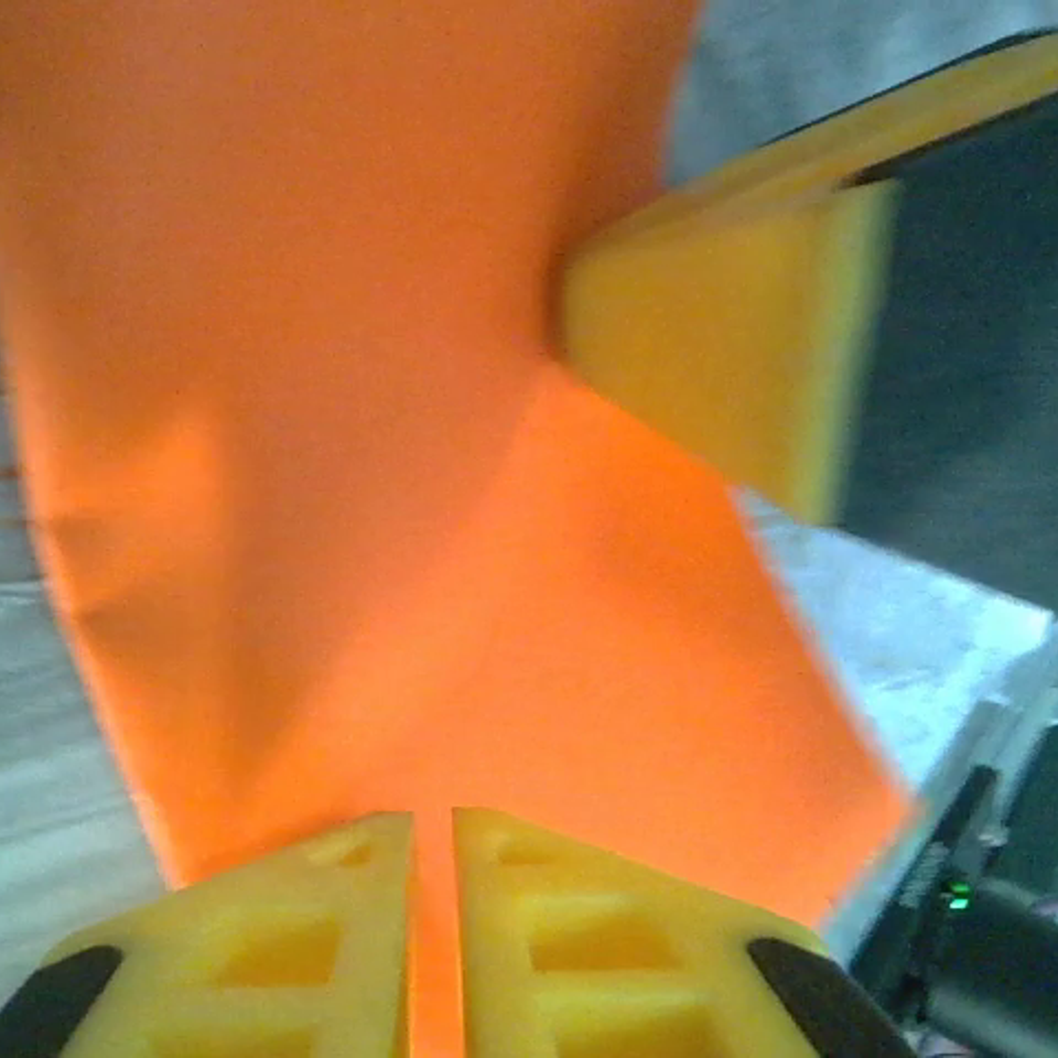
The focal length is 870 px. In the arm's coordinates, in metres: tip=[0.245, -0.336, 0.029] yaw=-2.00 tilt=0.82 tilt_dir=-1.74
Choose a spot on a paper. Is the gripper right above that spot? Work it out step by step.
Paper: at (340, 419)
Where the gripper would land: (336, 801)
Error right in the picture: about 0.000 m
Error up in the picture: about 0.045 m
Picture right, in the arm's axes = (cos(yaw), sin(yaw)) = (cos(-2.00), sin(-2.00)) = (-0.416, -0.909)
Picture up, in the arm's axes = (-sin(yaw), cos(yaw)) = (0.909, -0.416)
Move = error right * picture right + error up * picture up = 0.000 * (-0.416, -0.909) + 0.045 * (0.909, -0.416) = (0.041, -0.019) m
Goal = tip + move = (0.245, -0.336) + (0.041, -0.019) = (0.286, -0.355) m
Length of the move = sqrt(0.041^2 + (-0.019)^2) = 0.045 m
Lined up (within 0.02 m)? 0.045 >= 0.02, so no
